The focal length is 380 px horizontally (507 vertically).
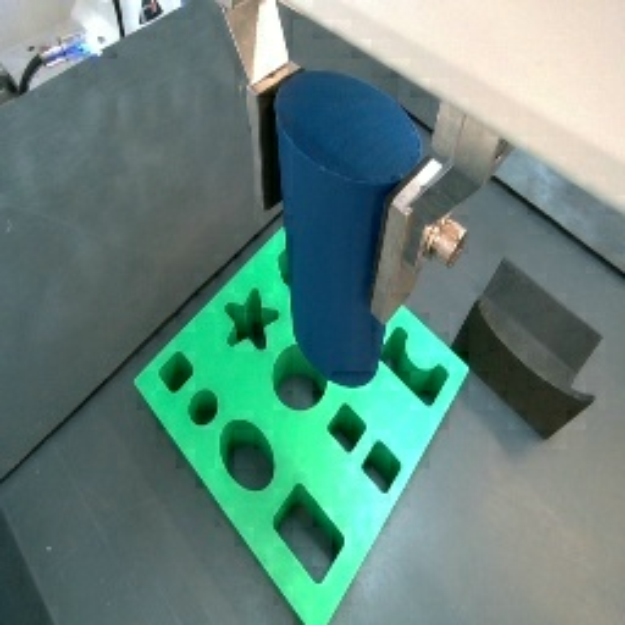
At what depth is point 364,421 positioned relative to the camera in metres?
0.348

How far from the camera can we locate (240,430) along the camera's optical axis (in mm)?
359

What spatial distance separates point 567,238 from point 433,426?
33.6cm

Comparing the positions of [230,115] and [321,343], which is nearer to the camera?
[321,343]

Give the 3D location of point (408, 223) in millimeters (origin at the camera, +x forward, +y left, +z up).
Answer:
(119, -32, 22)

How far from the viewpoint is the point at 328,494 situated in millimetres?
320

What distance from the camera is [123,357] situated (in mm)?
412

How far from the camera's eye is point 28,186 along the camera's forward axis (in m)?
0.346

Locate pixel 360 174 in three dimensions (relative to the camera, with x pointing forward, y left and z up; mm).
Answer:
(124, -18, 34)

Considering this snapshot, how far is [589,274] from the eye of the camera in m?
0.495

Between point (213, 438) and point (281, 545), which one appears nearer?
point (281, 545)

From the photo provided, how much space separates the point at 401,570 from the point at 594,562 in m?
0.182

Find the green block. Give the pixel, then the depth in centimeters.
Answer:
(218, 423), 34.2 centimeters

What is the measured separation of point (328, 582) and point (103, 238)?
32.4 centimetres

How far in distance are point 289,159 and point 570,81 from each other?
0.299ft

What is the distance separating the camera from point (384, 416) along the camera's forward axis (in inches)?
13.84

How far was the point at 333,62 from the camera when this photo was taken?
24.55 inches

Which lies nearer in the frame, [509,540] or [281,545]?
[281,545]
